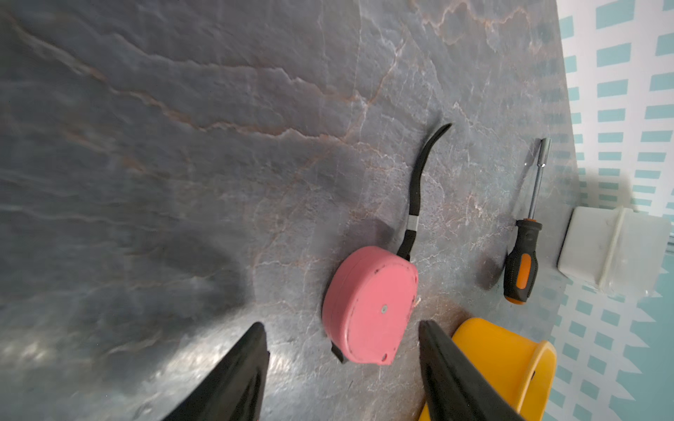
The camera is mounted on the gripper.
<question>Quick sanity check: is the screwdriver closer than 0.47 metres to the end effector tips?</question>
<answer>yes</answer>
